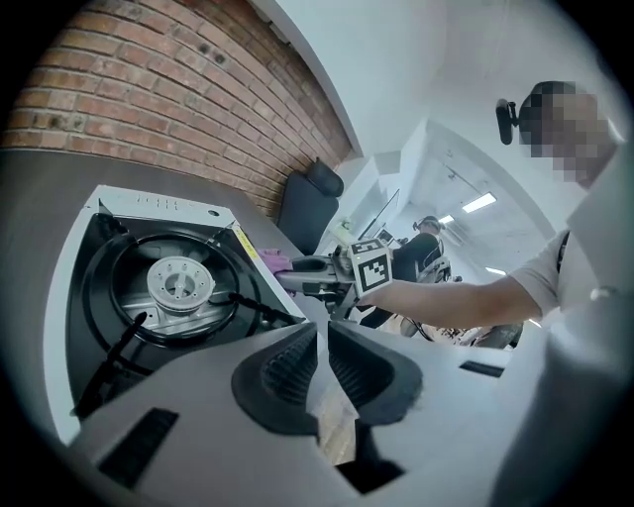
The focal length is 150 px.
What's the depth of the surface at (336, 326) in this frame in m? Format: JSON
=> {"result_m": 0.099}
how far is it the black chair near (309, 197) to the surface at (418, 172)
[m] Format: JSON
=> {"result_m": 3.740}
Measure the straight-line distance from the surface at (271, 193) to the surface at (430, 189). [m] Format: JSON
=> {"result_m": 4.381}
